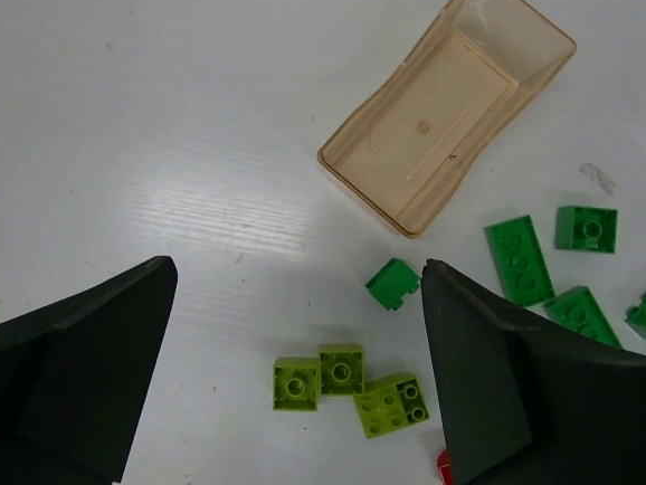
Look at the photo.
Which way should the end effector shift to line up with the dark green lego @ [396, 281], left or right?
right

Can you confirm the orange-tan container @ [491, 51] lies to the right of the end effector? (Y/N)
Y

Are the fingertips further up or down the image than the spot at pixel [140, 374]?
up

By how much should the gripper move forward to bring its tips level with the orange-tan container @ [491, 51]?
22.8 centimetres

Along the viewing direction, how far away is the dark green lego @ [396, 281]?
29.7 centimetres

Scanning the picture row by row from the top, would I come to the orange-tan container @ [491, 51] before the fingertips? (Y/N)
Y

